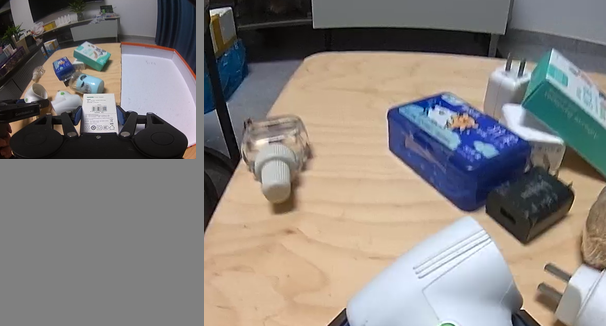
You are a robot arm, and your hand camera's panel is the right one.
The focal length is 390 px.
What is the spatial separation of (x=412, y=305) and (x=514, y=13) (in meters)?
1.39

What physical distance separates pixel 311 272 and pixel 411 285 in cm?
7.6

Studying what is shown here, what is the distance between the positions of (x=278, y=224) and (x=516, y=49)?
128.5cm

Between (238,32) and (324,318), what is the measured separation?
1.18 metres

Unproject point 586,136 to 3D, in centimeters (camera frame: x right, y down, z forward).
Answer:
(11.2, -2.0, 22.0)

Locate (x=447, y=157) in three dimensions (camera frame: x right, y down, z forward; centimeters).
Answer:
(2.2, -0.3, 20.3)

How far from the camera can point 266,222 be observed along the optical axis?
194 mm

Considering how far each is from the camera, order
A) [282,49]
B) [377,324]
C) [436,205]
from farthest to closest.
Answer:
1. [282,49]
2. [436,205]
3. [377,324]

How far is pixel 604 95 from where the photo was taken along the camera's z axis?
247 mm

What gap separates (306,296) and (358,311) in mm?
55

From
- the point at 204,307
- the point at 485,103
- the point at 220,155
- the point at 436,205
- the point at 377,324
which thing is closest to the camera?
the point at 377,324

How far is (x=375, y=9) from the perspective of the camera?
957 millimetres

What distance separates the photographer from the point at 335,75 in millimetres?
343

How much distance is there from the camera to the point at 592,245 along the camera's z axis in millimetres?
164

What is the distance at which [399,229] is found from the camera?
0.632 ft

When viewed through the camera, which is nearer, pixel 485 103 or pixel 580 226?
pixel 580 226

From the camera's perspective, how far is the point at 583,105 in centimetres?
21.4

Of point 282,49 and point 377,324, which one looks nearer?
point 377,324

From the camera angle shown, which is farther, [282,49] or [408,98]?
[282,49]

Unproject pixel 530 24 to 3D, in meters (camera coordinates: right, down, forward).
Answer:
(0.454, -0.539, 1.316)

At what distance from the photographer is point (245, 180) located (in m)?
0.22

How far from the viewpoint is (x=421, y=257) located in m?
0.12

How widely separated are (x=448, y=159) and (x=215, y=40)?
0.94 meters
